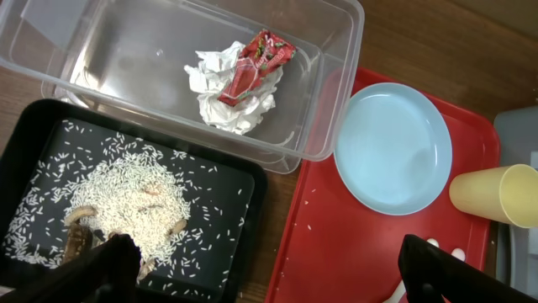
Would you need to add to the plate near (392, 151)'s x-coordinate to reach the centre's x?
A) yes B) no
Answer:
B
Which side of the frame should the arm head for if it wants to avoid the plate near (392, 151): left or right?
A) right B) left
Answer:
B
